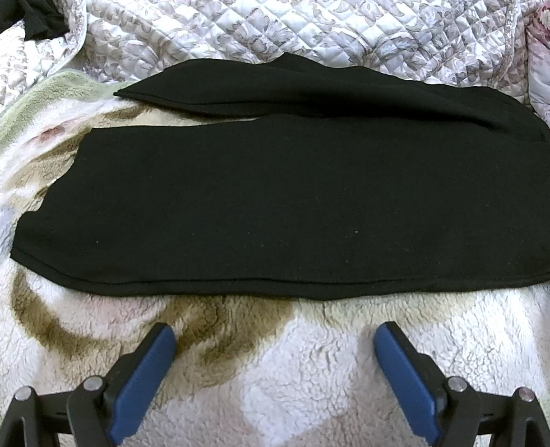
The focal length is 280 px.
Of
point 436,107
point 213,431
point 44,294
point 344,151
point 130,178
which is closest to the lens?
point 213,431

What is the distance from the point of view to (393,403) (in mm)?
84

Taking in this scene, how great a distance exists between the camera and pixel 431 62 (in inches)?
14.36

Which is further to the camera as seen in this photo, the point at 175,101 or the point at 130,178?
the point at 175,101

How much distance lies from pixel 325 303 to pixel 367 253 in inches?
1.24

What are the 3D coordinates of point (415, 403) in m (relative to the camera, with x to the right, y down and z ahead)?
(0.044, 0.054, 0.063)

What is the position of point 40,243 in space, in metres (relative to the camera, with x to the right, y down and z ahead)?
(-0.143, 0.008, 0.124)

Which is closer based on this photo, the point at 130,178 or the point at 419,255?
the point at 419,255

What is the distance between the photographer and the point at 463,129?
0.222 meters

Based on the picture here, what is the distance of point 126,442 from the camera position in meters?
0.072

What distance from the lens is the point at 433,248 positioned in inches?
4.97

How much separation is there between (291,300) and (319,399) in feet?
0.148

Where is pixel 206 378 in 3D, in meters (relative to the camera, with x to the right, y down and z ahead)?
(-0.027, 0.060, 0.094)

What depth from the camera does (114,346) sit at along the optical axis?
0.342ft

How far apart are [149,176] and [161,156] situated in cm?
2.4

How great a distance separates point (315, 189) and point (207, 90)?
0.167 meters

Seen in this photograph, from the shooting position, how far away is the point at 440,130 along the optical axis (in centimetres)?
22.1

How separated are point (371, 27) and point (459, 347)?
0.434m

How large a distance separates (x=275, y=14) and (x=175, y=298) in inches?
16.07

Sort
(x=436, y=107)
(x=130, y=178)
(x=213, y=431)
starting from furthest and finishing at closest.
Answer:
1. (x=436, y=107)
2. (x=130, y=178)
3. (x=213, y=431)

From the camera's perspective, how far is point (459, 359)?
9.3 centimetres

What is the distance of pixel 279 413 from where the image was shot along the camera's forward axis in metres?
0.084

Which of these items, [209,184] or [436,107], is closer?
[209,184]
